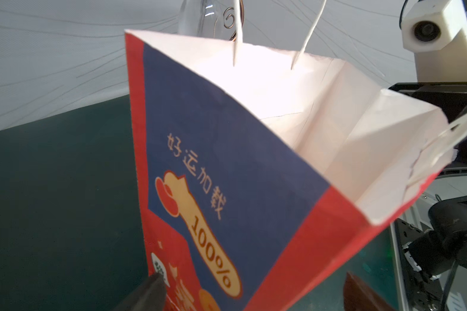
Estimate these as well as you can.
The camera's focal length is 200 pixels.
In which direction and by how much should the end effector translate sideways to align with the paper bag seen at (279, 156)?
Something like 0.7 centimeters to the right.
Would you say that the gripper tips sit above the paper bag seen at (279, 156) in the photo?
No.
